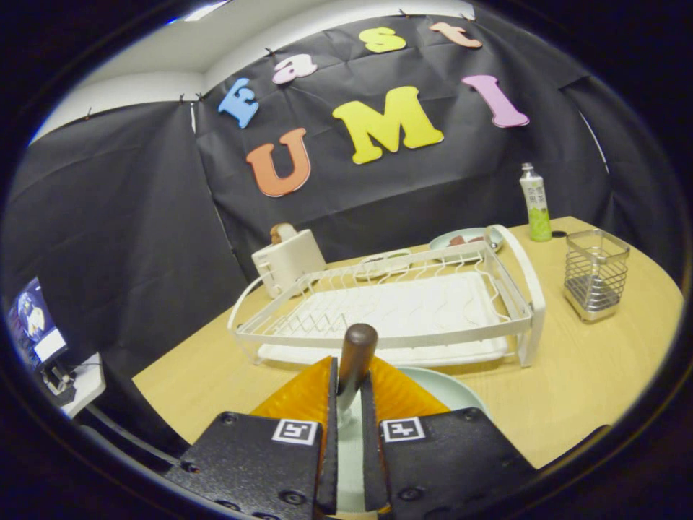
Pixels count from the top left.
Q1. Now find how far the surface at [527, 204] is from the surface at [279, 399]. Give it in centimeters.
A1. 63.9 cm

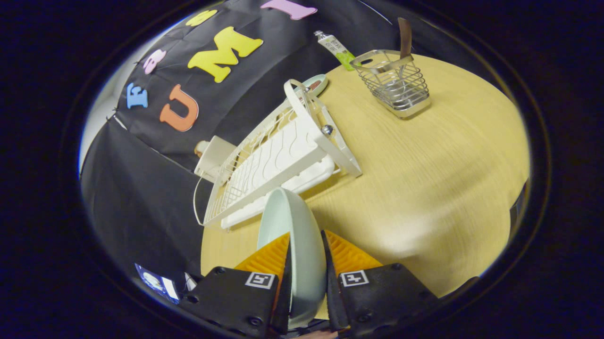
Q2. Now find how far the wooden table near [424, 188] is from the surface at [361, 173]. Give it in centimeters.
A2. 9.2 cm

